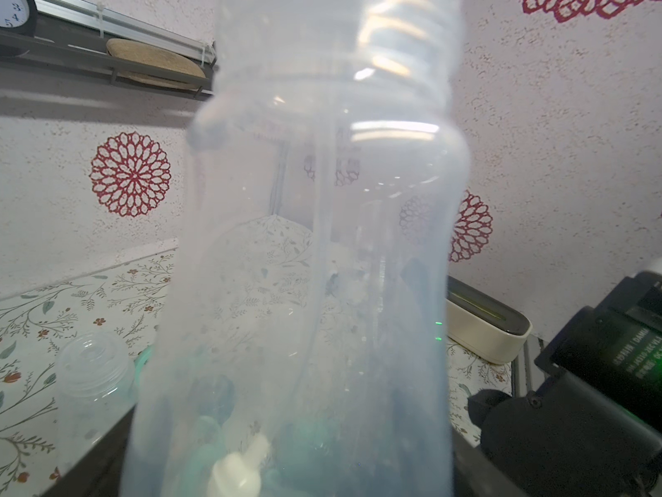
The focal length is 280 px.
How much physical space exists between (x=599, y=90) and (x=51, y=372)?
0.922 m

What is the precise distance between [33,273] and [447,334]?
790 mm

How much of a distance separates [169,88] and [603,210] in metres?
0.814

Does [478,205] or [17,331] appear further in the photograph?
[478,205]

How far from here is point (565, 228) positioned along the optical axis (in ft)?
2.012

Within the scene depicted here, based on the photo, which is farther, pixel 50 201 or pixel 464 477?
pixel 50 201

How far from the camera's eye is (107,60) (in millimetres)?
364

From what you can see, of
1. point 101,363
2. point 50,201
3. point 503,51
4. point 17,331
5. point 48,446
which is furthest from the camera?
point 503,51

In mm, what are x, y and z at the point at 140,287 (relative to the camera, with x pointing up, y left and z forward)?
(-70, 369, 486)

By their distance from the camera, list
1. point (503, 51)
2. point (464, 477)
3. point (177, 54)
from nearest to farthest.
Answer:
point (464, 477), point (177, 54), point (503, 51)

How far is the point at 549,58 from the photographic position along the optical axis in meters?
0.552

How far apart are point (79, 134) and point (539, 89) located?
0.833 metres

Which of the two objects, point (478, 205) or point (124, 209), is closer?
point (124, 209)

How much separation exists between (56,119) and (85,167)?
0.083m

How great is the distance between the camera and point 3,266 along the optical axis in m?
0.384

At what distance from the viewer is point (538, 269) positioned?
0.651 metres

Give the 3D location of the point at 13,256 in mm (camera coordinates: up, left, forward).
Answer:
(-14, 541, 392)

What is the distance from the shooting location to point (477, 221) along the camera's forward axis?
0.676 meters

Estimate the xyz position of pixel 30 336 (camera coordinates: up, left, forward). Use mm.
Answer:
(-120, 435, 339)

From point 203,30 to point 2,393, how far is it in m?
0.675

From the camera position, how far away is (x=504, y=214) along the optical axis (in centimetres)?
65.0

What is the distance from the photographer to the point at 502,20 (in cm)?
56.9

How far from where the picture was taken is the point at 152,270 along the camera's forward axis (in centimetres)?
53.6
